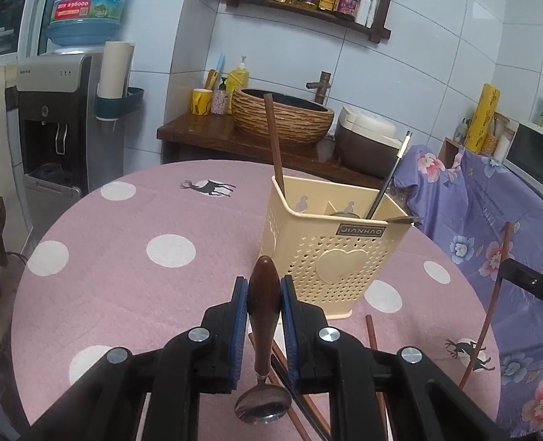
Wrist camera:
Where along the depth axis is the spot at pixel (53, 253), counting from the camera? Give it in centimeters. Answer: About 28.0 cm.
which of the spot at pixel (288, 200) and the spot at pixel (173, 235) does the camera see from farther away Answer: The spot at pixel (173, 235).
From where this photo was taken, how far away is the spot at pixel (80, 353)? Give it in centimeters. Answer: About 19.4 cm.
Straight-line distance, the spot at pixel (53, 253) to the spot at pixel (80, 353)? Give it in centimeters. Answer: About 16.6 cm.
